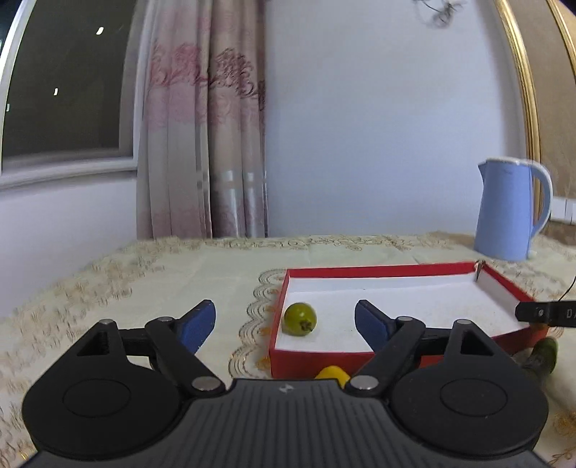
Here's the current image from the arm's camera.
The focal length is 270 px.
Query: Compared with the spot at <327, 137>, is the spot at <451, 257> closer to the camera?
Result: yes
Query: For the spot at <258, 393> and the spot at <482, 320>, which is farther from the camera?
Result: It would be the spot at <482, 320>.
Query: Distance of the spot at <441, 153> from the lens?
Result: It's roughly 99.6 centimeters from the lens.
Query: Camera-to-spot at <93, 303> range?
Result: Its depth is about 32.1 centimeters.
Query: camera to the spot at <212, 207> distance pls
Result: About 94.9 centimeters.
